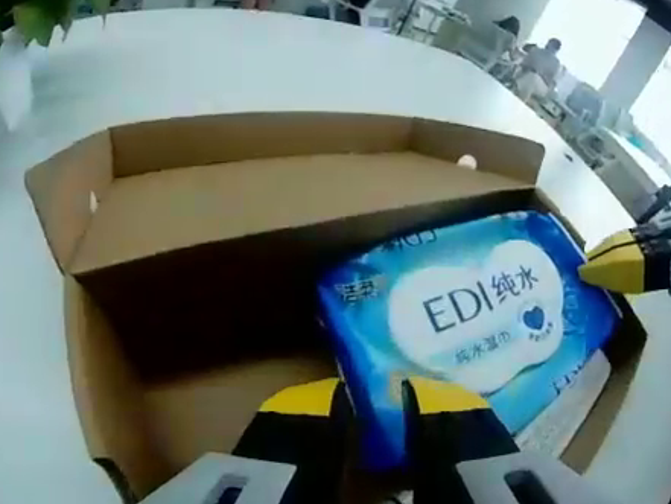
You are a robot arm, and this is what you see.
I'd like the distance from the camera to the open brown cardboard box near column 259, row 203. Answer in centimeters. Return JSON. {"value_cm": 14.8}
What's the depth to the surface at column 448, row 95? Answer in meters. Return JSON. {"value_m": 0.546}
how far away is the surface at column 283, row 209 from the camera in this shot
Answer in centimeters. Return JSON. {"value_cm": 14.1}
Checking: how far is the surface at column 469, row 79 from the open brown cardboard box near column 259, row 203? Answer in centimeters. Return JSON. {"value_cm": 79.8}
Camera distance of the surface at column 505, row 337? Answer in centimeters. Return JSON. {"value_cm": 14.1}
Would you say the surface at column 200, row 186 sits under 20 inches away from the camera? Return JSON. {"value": true}
